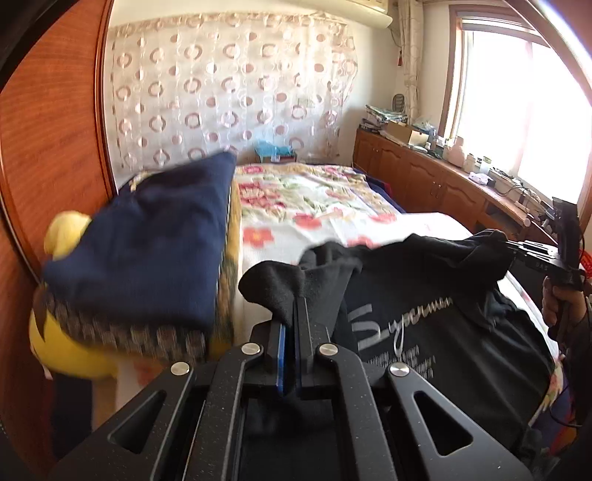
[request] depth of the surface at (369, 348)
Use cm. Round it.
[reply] 19 centimetres
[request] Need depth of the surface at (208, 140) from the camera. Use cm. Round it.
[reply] 169 centimetres
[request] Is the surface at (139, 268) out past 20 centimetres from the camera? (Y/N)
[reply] N
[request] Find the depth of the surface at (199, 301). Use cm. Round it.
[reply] 16 centimetres
